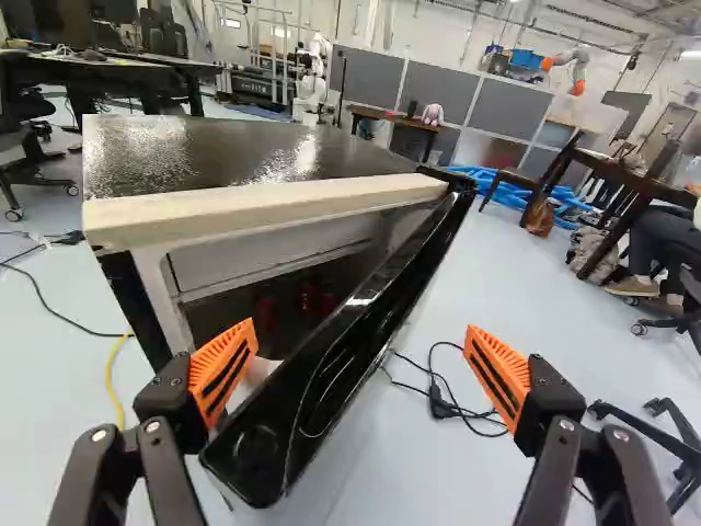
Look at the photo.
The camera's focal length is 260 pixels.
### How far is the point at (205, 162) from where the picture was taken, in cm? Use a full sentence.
The distance between the lens and the point at (205, 162) is 29.6 centimetres.

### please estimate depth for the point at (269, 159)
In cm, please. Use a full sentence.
Relative to the camera, the point at (269, 159) sits at a depth of 34.9 centimetres.

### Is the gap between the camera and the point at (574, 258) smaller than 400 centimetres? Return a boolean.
True

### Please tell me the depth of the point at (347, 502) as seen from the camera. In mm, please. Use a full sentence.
From the lens, the point at (347, 502) is about 694 millimetres away.

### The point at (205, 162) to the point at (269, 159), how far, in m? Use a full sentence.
Measured in 3D, the distance from the point at (205, 162) to the point at (269, 159) is 0.081 metres.

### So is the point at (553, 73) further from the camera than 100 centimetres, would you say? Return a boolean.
True

